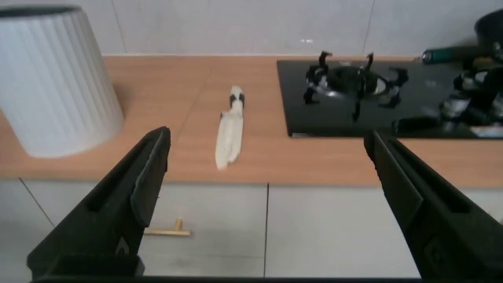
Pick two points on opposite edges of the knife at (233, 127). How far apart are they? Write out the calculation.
True size ~ 4.1 cm
Edges: (219, 126), (242, 129)
Size in pixels = sqrt((242 - 219)**2 + (129 - 126)**2) = 23 px
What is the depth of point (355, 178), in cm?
37.5
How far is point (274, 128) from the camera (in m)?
0.46
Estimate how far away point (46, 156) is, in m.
0.41
